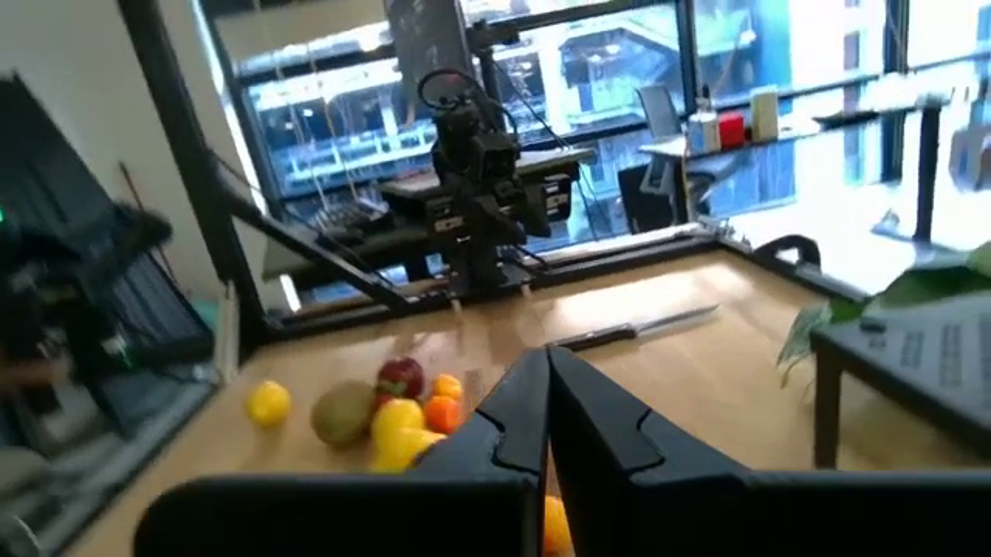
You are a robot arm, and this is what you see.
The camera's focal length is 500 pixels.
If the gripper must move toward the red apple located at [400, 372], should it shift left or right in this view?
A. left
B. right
A
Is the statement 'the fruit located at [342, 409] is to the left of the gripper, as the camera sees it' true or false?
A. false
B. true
B
